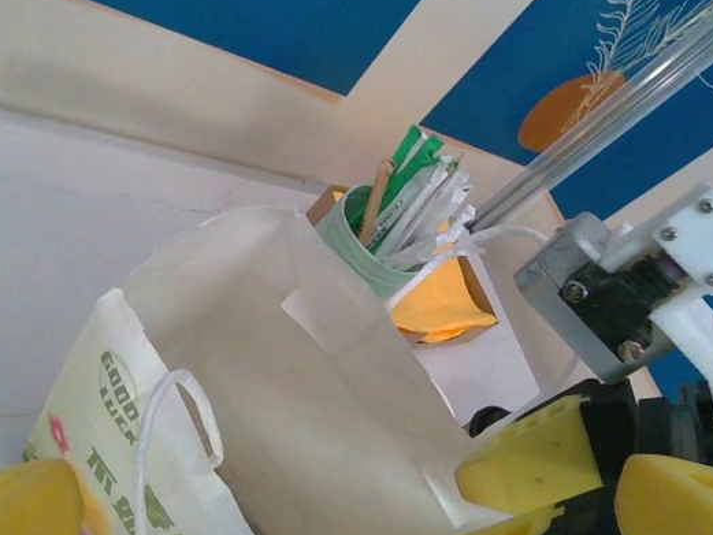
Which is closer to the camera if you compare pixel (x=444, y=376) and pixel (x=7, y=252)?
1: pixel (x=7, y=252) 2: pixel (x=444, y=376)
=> 1
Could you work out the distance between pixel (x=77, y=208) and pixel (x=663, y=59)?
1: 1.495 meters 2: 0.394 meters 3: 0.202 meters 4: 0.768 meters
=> 4
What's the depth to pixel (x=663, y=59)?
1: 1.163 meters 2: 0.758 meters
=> 2
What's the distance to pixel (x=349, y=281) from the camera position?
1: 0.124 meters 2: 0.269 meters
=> 2
